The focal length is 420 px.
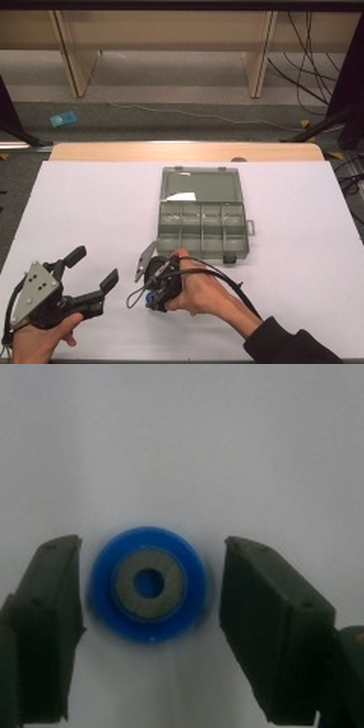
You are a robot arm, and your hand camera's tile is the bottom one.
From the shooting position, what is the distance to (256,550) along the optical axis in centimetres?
8.7

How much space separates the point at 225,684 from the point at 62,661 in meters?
0.054

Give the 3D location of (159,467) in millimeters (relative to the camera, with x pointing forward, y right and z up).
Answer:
(116, -6, 22)

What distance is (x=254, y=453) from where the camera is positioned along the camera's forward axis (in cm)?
12.0

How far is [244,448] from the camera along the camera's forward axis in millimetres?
120

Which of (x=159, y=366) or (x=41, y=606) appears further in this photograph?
(x=159, y=366)

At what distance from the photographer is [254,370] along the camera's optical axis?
123 millimetres

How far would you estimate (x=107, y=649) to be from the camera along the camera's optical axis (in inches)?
4.28

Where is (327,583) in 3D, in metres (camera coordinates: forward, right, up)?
(0.118, 0.038, -0.010)

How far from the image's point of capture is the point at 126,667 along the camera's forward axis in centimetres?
10.9

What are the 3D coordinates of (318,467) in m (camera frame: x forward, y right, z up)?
(0.122, 0.037, 0.022)

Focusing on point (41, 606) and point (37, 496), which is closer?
point (41, 606)

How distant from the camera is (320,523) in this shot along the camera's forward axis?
120mm

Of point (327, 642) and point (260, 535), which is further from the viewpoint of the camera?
point (260, 535)

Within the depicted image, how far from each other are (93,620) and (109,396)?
6.3cm

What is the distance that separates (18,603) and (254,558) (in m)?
0.045

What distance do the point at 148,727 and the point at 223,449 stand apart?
0.250 ft

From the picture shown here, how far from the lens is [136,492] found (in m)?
0.115

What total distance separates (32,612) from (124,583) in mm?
42

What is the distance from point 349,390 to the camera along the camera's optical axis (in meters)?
0.126

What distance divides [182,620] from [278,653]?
40 millimetres
